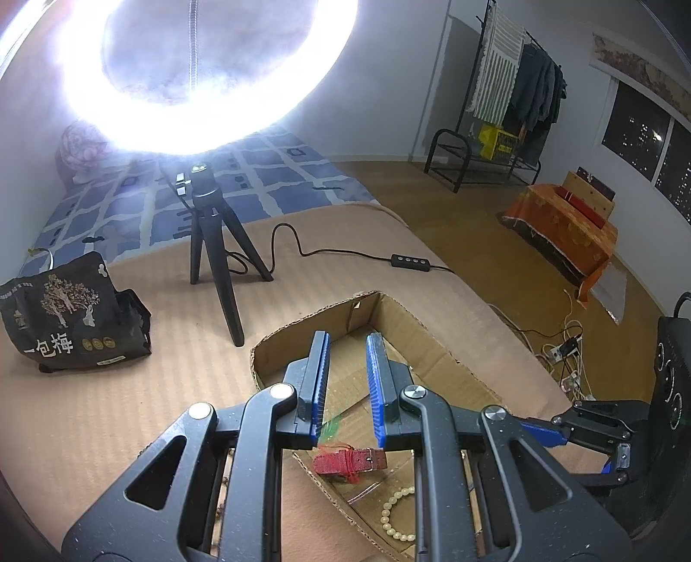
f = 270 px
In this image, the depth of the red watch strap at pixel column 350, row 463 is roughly 0.16 m.
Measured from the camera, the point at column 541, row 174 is 2.17 m away.
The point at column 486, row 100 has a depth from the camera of 1.35 m.
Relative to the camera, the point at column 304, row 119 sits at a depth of 1.37 m.
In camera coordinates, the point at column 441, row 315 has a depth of 0.37 m.
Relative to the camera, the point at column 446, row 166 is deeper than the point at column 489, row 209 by 0.48 m.
